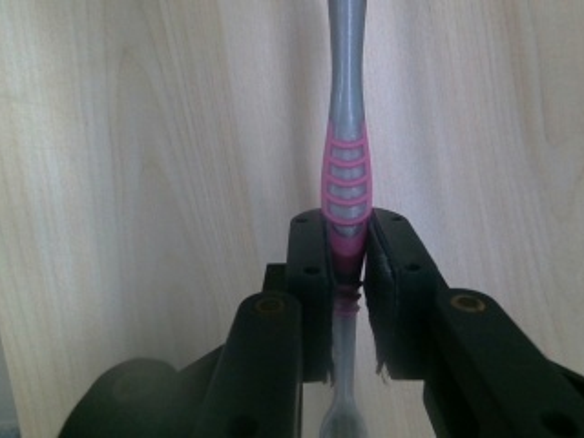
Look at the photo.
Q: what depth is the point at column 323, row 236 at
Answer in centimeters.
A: I'd estimate 9.1 centimeters.
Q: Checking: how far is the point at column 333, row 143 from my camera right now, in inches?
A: Looks like 3.5 inches.
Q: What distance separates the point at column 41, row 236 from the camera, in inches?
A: About 6.4 inches.
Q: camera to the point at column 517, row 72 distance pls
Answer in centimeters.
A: Roughly 15.6 centimeters.
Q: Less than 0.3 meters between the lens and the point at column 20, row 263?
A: Yes
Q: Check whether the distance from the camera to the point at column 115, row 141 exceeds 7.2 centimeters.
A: Yes
